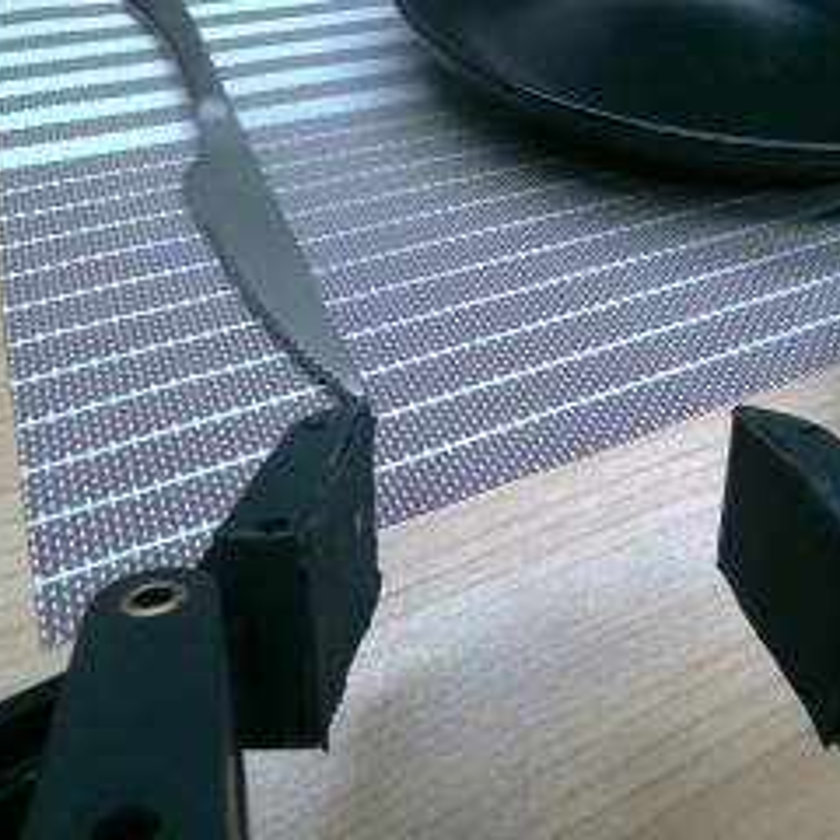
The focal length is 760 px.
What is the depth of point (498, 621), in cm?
12.7
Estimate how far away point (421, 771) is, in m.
0.11
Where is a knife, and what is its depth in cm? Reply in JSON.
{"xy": [253, 225], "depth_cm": 19.3}
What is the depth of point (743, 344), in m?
0.18
